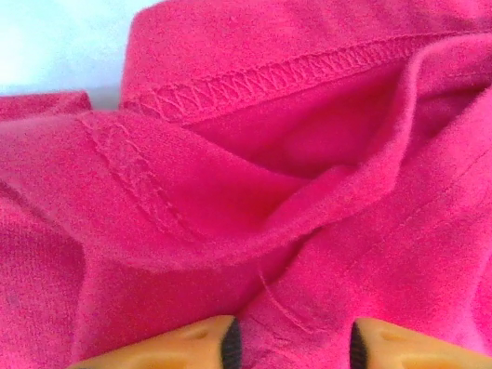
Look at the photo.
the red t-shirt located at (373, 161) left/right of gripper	right
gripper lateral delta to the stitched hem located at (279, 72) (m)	0.004 left
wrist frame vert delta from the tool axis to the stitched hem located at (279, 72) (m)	0.061 up
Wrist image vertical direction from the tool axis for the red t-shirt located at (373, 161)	up
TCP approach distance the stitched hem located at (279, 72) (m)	0.021
